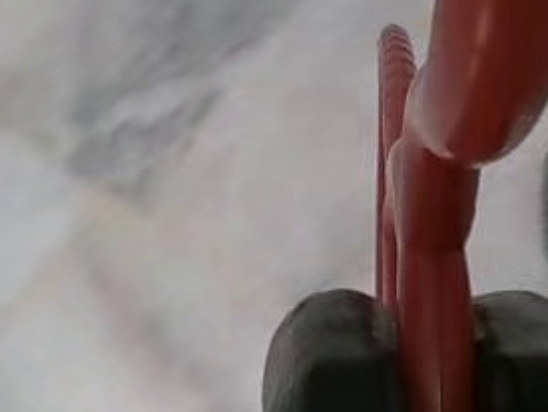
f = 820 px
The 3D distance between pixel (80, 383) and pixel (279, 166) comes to 251mm.
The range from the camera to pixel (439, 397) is 70mm.
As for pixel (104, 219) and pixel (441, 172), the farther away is pixel (104, 219).
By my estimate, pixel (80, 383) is 693mm from the camera.
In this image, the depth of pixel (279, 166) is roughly 642mm.
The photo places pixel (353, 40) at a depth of 624mm.
